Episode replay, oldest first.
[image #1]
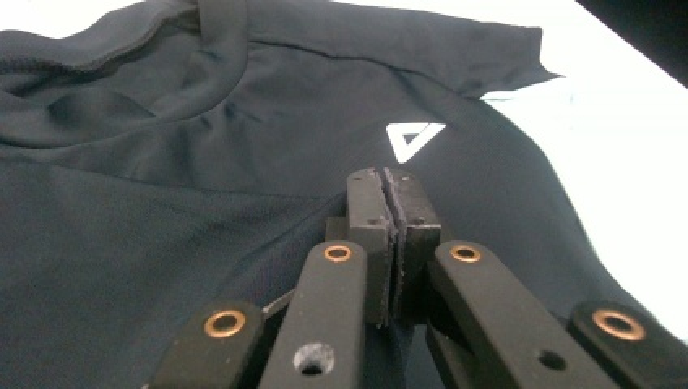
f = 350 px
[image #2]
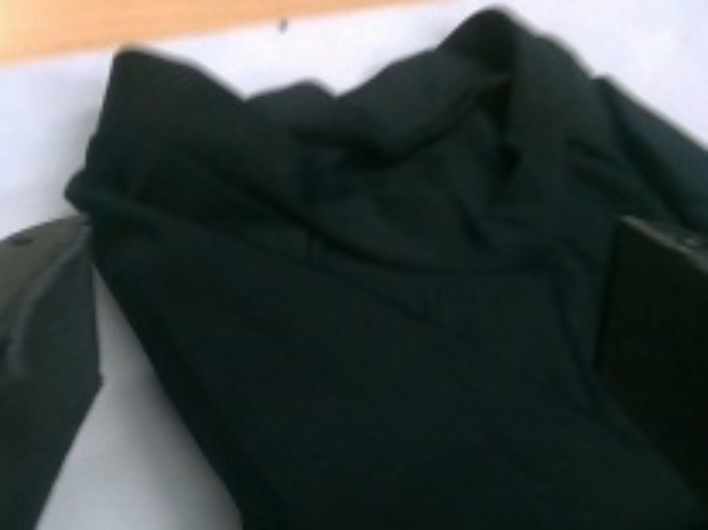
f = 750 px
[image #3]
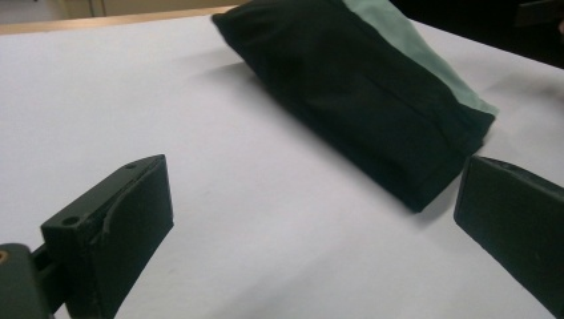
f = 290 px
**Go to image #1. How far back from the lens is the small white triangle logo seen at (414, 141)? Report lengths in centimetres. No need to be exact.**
14 centimetres

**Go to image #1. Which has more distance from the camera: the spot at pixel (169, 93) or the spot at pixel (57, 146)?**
the spot at pixel (169, 93)

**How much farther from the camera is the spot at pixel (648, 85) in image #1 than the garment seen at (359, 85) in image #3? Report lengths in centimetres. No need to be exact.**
6 centimetres

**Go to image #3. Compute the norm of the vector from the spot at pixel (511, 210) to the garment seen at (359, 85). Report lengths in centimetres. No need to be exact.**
18 centimetres

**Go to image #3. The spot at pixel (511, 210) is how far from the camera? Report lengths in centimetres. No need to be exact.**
8 centimetres

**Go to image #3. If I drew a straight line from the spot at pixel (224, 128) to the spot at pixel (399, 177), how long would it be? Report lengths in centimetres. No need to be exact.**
14 centimetres

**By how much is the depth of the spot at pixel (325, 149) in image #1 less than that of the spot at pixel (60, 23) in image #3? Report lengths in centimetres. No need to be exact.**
25 centimetres

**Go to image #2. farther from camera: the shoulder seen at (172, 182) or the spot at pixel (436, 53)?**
the spot at pixel (436, 53)

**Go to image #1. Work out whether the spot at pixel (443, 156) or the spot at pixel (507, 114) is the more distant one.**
the spot at pixel (507, 114)

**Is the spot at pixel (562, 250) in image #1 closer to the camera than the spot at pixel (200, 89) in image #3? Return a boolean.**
true

